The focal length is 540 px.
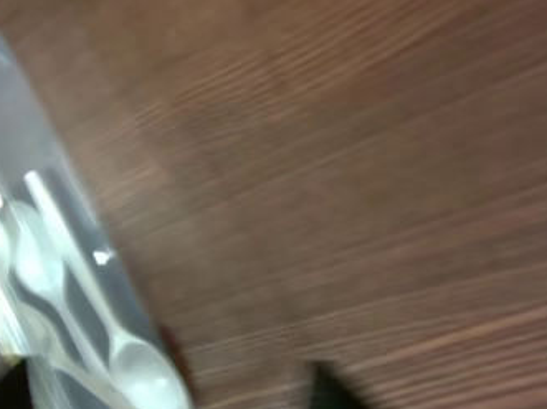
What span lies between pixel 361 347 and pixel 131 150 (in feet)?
0.49

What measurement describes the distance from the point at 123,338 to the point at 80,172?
9.5cm

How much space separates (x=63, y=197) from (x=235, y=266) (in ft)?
0.35

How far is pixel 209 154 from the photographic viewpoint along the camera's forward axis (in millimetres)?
265

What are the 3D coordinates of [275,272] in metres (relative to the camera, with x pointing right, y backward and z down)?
(0.000, -0.266, 0.033)

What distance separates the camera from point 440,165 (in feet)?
0.79

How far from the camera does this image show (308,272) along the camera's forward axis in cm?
26.2

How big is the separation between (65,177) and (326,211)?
0.14m

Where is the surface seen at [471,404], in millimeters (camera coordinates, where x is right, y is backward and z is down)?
(83, -253, 86)

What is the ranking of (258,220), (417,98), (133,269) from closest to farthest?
(417,98), (258,220), (133,269)

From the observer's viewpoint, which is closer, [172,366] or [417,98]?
[417,98]

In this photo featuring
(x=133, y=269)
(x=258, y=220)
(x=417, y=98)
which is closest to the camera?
(x=417, y=98)

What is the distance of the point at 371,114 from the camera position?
9.66 inches

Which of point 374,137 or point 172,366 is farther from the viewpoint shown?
point 172,366

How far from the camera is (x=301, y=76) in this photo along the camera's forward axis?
0.25 metres

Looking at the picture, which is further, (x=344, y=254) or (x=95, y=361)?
(x=95, y=361)

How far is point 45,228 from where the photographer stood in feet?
0.95

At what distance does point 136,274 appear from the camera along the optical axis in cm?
28.5

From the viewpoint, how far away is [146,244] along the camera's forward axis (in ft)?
0.92

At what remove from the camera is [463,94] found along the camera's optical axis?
0.24 metres

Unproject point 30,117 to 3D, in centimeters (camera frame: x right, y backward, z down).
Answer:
(-13.9, -28.7, -5.0)

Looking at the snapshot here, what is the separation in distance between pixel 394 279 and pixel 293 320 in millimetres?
51

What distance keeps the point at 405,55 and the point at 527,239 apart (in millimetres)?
90
